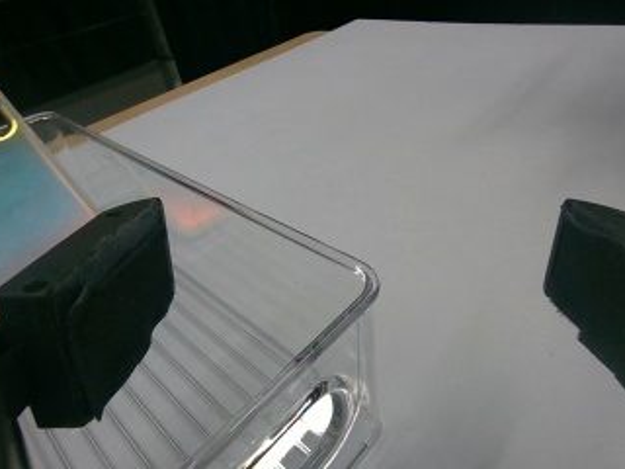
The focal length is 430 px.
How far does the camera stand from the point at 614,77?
369 millimetres

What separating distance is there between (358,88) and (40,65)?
160.8cm

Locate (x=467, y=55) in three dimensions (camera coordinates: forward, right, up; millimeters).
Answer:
(466, 174, 200)

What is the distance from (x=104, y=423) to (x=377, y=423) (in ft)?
0.35

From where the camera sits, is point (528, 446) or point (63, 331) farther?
point (528, 446)

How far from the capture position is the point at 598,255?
75 mm

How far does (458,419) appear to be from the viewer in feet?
0.49

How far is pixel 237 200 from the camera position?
0.956ft

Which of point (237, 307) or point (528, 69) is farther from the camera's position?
point (528, 69)

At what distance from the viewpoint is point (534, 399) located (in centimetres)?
15.2

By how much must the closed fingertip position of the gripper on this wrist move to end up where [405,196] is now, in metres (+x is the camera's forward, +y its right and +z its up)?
(0.155, 0.044, 0.026)

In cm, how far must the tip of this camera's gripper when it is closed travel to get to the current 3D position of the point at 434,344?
8.7

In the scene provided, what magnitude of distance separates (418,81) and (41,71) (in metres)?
1.65

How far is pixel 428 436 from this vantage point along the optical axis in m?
0.15

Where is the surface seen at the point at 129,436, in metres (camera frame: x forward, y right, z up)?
(0.163, -0.069, -0.077)

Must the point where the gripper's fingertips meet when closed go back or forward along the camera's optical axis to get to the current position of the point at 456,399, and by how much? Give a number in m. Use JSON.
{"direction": "forward", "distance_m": 0.045}

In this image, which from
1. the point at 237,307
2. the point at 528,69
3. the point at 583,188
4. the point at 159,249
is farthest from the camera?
the point at 528,69

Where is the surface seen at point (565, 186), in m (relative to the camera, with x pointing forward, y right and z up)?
(0.251, 0.154, 0.029)

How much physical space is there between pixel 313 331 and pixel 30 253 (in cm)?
15.1

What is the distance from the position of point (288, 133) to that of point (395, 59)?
20.5cm

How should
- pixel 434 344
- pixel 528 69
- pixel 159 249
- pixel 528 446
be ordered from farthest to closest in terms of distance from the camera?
pixel 528 69, pixel 434 344, pixel 528 446, pixel 159 249

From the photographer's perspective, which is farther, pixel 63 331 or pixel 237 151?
pixel 237 151

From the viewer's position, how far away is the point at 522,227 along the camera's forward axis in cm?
22.7

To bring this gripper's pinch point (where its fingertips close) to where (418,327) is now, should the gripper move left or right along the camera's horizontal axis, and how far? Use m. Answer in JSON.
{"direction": "right", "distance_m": 0.032}

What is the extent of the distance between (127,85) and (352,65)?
1456mm

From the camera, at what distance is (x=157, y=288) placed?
0.292 ft

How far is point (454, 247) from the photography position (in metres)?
0.22
